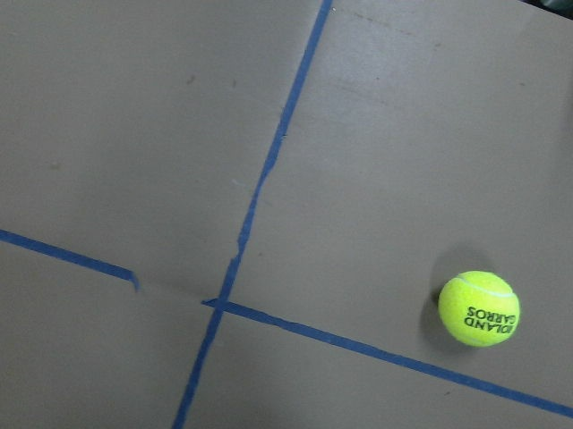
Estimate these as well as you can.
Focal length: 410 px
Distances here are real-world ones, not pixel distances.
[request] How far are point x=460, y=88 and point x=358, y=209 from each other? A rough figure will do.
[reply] About 169 millimeters
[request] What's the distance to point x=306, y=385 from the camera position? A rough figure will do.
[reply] About 404 millimeters
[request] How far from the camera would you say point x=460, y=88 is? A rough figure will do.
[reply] About 435 millimeters
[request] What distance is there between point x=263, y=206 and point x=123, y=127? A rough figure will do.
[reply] About 158 millimeters
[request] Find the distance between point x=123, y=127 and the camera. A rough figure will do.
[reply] About 406 millimeters
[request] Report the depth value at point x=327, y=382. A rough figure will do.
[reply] About 406 millimeters
